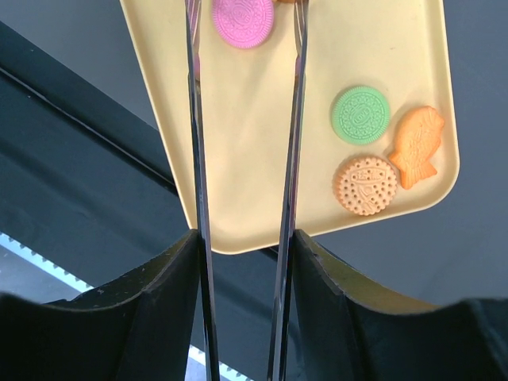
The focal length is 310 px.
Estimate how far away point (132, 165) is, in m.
0.26
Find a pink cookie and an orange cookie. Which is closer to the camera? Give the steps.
Pink cookie: at (244, 21), depth: about 21.5 cm
Orange cookie: at (366, 182), depth: about 24.5 cm
Depths: 21.5 < 24.5
Answer: pink cookie
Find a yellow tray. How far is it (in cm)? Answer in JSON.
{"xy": [385, 45], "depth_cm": 23.3}
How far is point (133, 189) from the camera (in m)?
0.26
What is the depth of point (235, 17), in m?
0.21
